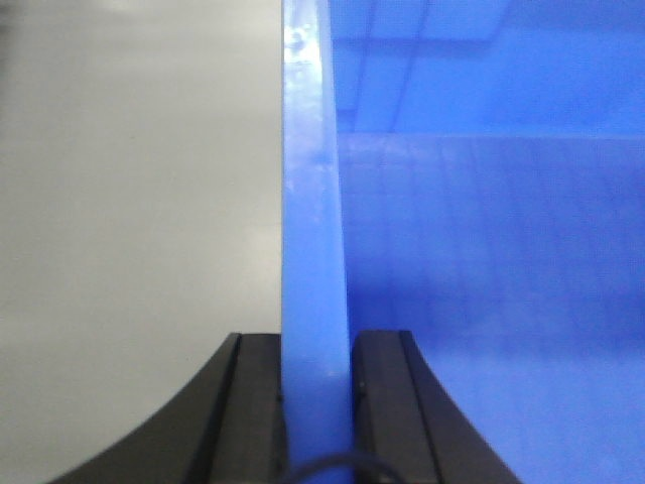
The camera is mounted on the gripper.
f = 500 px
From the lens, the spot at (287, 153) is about 4.8 inches away.
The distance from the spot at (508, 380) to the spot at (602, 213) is 5.2 inches.
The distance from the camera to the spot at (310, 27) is 6.0 inches.
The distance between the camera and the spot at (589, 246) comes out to 12.2 inches.
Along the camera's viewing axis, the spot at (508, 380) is 10.7 inches out.
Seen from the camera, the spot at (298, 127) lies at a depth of 4.7 inches.
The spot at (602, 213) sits 12.7 inches from the camera.
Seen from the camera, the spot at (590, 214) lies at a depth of 12.6 inches.
